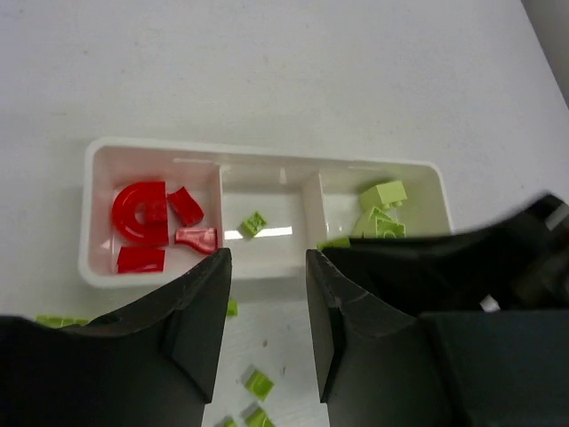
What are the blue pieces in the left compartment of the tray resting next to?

Those pieces are red, not blue.

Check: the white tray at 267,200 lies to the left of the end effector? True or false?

True

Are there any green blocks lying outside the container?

Yes, a few small green blocks are lying on the surface outside it.

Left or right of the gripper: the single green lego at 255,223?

left

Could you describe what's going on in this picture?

A white tray split into three compartments sits on a pale surface, with red pieces in the left section and green pieces in the other two. More small green blocks lie loose outside the tray. Dark gripper fingers reach in from the bottom, and another dark, blurry object comes in from the right.

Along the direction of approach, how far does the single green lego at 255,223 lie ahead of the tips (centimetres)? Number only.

10.3

